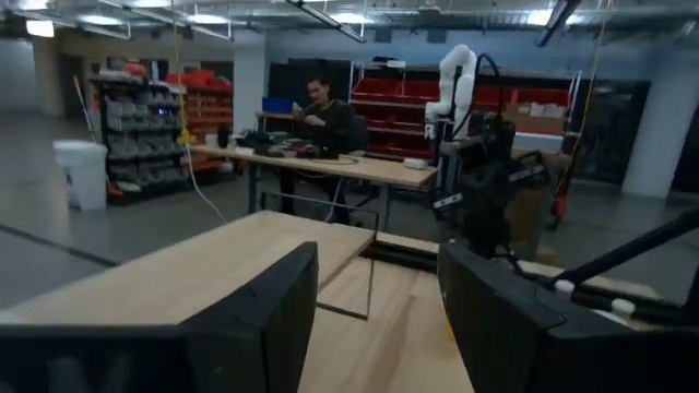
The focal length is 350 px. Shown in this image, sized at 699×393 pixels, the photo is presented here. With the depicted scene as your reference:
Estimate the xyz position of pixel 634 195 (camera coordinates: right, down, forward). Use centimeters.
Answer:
(387.8, -5.7, 480.3)

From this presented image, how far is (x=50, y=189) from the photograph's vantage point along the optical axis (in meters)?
3.806

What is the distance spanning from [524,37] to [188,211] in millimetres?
4638

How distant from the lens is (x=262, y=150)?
8.744 ft

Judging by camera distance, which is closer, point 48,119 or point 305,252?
point 305,252

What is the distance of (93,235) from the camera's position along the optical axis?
2801mm

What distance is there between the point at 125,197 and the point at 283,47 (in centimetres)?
303.8

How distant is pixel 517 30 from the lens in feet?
15.060

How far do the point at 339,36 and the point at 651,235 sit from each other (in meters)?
5.127

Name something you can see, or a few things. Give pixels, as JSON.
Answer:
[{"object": "person", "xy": [329, 104]}]

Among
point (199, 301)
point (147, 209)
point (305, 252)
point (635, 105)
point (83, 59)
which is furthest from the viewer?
point (83, 59)

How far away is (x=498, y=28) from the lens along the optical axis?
4.610m

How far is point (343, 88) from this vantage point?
200.61 inches

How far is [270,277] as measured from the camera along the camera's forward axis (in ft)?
0.258

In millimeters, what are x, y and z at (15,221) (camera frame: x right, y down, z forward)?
(-2834, 177, 2949)

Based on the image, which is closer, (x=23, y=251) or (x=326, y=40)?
(x=23, y=251)

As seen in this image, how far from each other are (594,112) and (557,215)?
80.42 inches

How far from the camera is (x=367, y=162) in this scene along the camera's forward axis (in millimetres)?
2810
